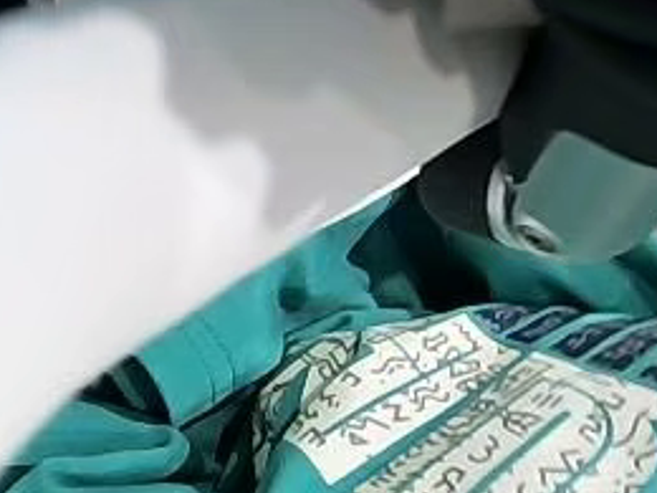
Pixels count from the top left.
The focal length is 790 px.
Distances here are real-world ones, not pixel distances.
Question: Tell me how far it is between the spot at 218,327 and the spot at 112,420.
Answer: 3.2 centimeters

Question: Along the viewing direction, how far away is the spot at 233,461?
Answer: 17.9 centimeters

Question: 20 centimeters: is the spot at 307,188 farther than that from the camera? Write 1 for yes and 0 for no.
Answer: 0

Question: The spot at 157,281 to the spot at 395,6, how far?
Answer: 3.9 centimeters

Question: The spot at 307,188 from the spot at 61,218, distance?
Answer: 2.6 centimeters

